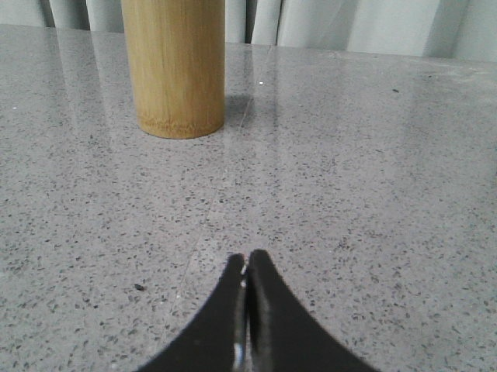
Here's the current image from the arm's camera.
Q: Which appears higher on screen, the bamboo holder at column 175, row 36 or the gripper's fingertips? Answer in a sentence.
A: In the picture, the bamboo holder at column 175, row 36 appears higher than the gripper's fingertips.
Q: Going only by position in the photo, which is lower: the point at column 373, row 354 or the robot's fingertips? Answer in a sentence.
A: The point at column 373, row 354 is lower in the photo.
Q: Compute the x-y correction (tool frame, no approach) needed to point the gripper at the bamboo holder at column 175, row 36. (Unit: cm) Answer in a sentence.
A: The move is 5.6 cm to the left and 6.8 cm up.
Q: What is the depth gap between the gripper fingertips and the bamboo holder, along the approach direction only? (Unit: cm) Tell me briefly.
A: 19.6 cm.
